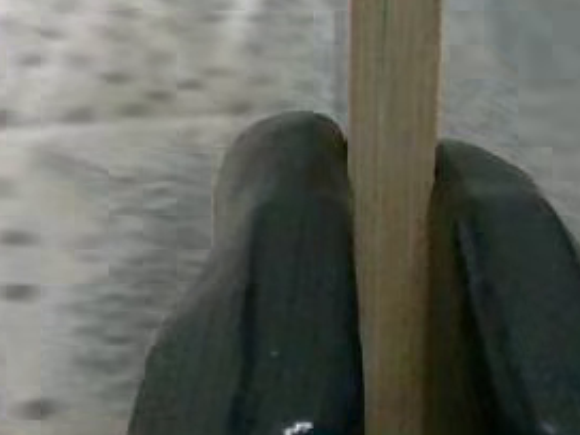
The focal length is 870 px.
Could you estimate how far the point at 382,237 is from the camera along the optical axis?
81 mm

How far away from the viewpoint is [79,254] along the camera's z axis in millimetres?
266

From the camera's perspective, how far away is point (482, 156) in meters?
0.085

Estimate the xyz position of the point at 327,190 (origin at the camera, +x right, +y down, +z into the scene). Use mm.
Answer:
(3, -2, 77)

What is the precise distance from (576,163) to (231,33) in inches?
8.49

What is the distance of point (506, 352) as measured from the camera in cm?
6.3

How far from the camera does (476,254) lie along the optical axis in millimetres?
71

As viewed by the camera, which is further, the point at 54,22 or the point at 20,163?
the point at 54,22

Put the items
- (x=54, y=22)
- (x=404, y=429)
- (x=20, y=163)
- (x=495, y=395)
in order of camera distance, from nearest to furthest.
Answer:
(x=495, y=395), (x=404, y=429), (x=20, y=163), (x=54, y=22)

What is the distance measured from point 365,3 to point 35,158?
0.216m

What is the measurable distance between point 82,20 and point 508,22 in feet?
0.965

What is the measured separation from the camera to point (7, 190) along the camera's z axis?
264mm

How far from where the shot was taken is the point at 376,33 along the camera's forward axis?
0.078 m

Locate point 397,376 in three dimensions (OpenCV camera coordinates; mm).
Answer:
(10, 15, 83)

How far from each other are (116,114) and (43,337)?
8.9cm

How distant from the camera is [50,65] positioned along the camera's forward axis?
0.299 m

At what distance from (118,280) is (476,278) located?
211 mm

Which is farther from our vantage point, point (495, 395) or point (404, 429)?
point (404, 429)

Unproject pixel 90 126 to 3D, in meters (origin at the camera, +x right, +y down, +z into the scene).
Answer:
(-0.067, -0.031, 0.294)

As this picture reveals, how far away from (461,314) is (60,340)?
19.7 cm

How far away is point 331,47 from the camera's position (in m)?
0.399

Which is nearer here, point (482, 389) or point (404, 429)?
point (482, 389)

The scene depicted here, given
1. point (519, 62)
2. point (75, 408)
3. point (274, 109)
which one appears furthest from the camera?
point (519, 62)
